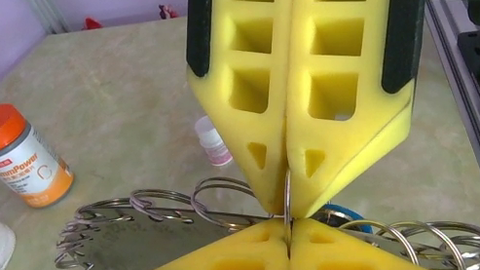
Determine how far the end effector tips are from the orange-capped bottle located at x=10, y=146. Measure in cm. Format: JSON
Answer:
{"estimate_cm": 36.9}
